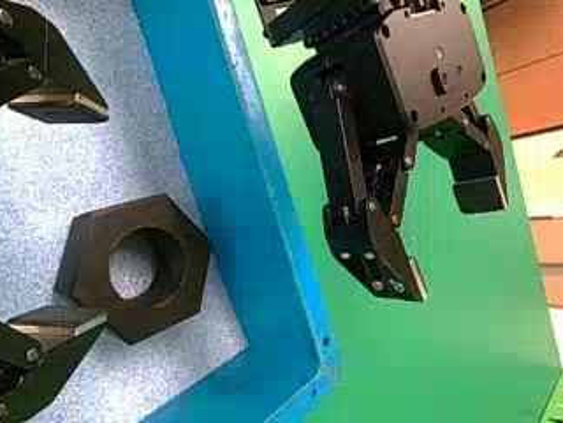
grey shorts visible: NO
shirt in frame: NO
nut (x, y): (87,256)
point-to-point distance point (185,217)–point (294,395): 14.7 centimeters
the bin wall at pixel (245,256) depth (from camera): 29.7 centimeters
